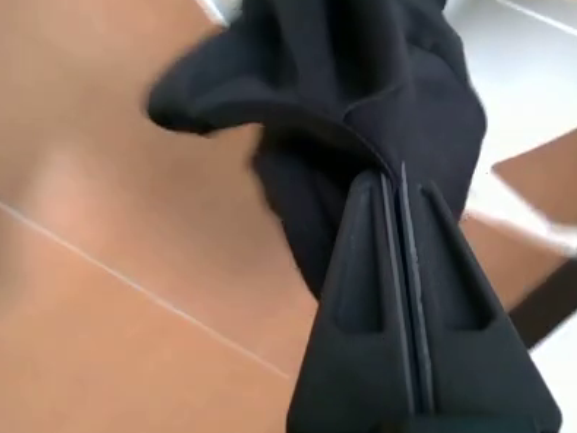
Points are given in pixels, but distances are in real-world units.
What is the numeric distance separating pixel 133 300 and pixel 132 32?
1.208 ft

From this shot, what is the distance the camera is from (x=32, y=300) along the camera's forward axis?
67.9 centimetres

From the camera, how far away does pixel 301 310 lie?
0.77 m

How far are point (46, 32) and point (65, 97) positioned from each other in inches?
2.64

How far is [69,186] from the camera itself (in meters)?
0.61

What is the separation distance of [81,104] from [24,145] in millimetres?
84

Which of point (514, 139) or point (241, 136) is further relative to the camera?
point (241, 136)

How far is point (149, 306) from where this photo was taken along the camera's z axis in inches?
28.16

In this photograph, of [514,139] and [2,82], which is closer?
[514,139]

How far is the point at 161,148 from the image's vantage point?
1.920 feet

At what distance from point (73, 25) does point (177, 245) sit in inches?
11.52

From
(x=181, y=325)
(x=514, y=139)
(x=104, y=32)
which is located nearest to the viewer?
(x=514, y=139)

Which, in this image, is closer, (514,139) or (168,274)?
(514,139)

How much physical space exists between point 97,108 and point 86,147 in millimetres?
53

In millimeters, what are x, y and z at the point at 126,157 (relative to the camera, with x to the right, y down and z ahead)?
(-188, -70, 592)

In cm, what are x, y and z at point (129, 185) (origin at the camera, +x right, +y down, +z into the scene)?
(-19.0, -3.9, 61.1)

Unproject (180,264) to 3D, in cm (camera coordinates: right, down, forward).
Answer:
(-14.6, 6.5, 68.9)

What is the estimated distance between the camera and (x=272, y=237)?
688 millimetres

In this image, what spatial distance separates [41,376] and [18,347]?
0.06 meters

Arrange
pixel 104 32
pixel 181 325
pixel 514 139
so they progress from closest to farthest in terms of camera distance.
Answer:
pixel 514 139 < pixel 104 32 < pixel 181 325

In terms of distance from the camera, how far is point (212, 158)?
23.67 inches

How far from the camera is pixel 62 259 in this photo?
65.8cm

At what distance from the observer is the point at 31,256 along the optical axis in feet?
2.13
